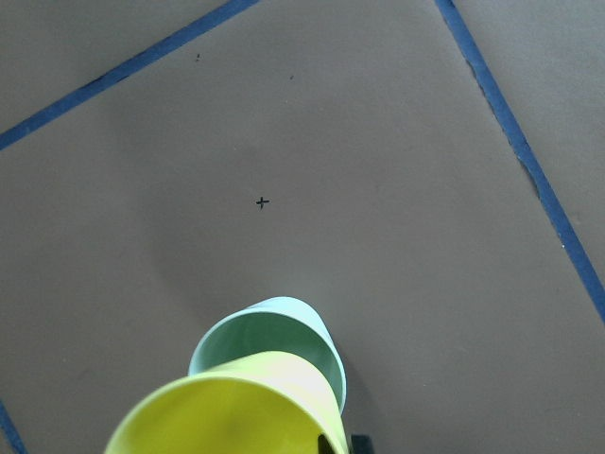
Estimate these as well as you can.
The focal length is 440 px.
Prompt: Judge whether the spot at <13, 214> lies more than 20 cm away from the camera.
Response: yes

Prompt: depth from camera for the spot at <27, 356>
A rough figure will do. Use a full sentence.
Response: The spot at <27, 356> appears at a camera distance of 30 cm.

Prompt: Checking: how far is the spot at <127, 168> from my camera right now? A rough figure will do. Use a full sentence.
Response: The spot at <127, 168> lies at roughly 30 cm from the camera.

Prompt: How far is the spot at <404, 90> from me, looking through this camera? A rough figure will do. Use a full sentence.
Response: The spot at <404, 90> has a depth from the camera of 28 cm.

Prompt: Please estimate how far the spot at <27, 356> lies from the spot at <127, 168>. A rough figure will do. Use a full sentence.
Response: The spot at <27, 356> and the spot at <127, 168> sit about 15 cm from each other.

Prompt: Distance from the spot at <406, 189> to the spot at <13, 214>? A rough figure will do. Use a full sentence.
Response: The direct distance between the spot at <13, 214> and the spot at <406, 189> works out to 27 cm.

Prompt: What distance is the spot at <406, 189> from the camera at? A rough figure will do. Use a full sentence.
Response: The camera's distance to the spot at <406, 189> comes out to 29 cm.

